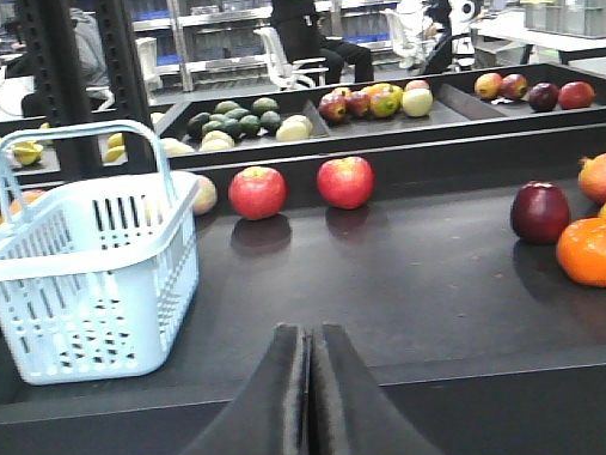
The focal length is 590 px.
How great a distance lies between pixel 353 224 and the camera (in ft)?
3.127

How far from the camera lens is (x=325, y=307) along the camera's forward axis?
704 mm

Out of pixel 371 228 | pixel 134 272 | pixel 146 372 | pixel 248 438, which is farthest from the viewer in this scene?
pixel 371 228

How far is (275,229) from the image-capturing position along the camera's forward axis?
976 millimetres

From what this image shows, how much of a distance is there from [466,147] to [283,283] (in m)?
0.509

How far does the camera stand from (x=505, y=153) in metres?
1.102

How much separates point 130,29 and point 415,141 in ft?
1.937

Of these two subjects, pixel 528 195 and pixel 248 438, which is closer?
pixel 248 438

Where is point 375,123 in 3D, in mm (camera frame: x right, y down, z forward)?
(199, -284, 1620)

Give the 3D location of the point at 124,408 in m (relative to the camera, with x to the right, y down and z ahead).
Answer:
(-0.135, 0.138, 0.455)

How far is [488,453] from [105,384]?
0.370 m

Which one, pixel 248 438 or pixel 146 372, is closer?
pixel 248 438

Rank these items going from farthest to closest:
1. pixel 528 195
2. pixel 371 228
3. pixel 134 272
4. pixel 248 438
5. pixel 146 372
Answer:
pixel 371 228 > pixel 528 195 > pixel 146 372 > pixel 134 272 > pixel 248 438

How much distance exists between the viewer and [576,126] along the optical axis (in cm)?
119.0

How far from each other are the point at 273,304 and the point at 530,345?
0.296 m

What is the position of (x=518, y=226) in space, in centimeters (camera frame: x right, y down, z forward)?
(28.9, -0.1, 79.6)

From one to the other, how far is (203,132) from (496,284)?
106.5 centimetres

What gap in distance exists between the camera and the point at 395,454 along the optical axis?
0.073m

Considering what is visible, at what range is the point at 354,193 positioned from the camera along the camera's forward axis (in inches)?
39.04

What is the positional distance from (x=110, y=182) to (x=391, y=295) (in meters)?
0.393

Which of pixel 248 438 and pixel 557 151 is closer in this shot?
pixel 248 438

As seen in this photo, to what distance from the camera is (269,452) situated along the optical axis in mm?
73

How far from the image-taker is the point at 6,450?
464mm
